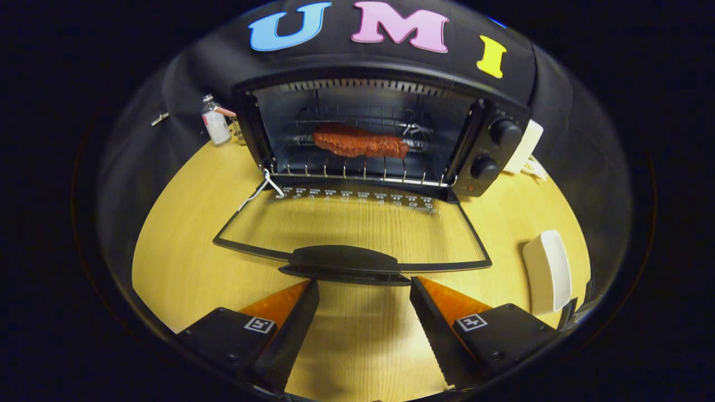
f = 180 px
> Guess how far the spot at pixel [361, 176] is from the lens. [millimeters] A rough figure will do.
247 millimeters
> Give the depth of the spot at pixel [473, 314] relative to the camera. [millimeters] A rough figure will do.
74 millimeters
> Give the 3D distance separating the spot at pixel [361, 176] and the spot at pixel [436, 176]. [millimeters] A rough figure will do.
106 millimeters
> Kindly provide the distance between the spot at pixel [333, 323] and the spot at pixel [408, 325]. [millimeters] A rough figure will do.
80 millimeters
> How far is the spot at pixel [333, 323] from where the picture was taken in millimeters? A rough figure will do.
155 millimeters
> Less than 500 millimeters from the camera: is that where the spot at pixel [452, 174] is? Answer yes or no.
Yes
> In terms of distance from the camera, does the spot at pixel [301, 137] exceed the spot at pixel [408, 325]? Answer yes or no.
Yes
